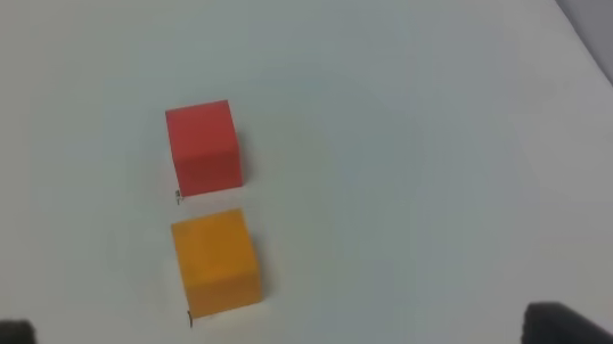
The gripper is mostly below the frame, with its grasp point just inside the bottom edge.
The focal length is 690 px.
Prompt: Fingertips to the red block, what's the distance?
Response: 0.301 metres

